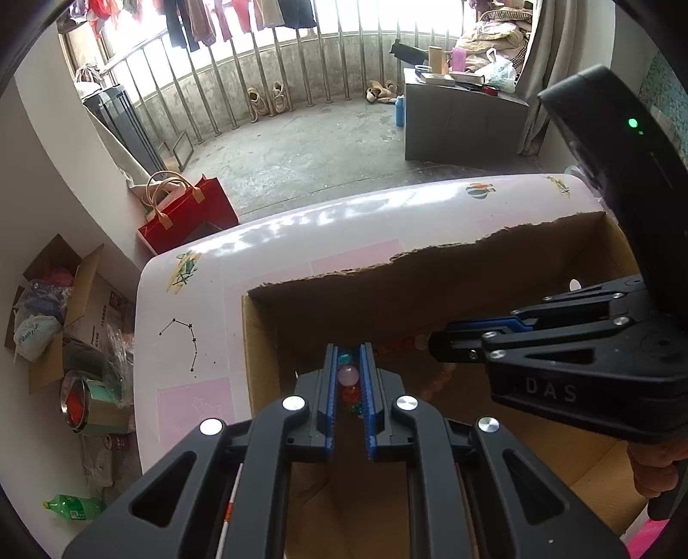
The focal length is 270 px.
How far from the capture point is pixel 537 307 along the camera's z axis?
0.122m

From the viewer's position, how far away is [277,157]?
1313 mm

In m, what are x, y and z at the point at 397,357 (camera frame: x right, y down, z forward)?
(0.044, 0.056, 0.215)

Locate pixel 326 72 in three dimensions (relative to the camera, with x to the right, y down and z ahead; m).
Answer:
(-0.133, -1.644, 1.504)

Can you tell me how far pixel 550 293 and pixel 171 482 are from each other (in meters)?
0.324

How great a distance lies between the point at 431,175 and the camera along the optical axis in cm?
111.9

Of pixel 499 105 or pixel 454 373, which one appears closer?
pixel 454 373

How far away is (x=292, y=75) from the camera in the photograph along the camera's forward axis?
1453mm

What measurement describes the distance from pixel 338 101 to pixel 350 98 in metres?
0.111

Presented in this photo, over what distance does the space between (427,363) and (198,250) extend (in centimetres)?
30.3

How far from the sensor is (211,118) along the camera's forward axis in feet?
4.925

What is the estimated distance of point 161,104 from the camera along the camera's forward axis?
3.952ft

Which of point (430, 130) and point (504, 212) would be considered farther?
point (430, 130)

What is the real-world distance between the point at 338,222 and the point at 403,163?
1.071m

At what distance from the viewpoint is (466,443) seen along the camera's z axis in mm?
60

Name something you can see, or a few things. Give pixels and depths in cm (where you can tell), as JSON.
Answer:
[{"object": "beaded necklace", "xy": [349, 379]}, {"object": "pink table", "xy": [189, 344], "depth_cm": 24.5}, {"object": "open cardboard box", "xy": [430, 275], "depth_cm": 15.6}]

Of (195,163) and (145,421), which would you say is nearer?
(145,421)

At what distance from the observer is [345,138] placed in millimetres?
1354
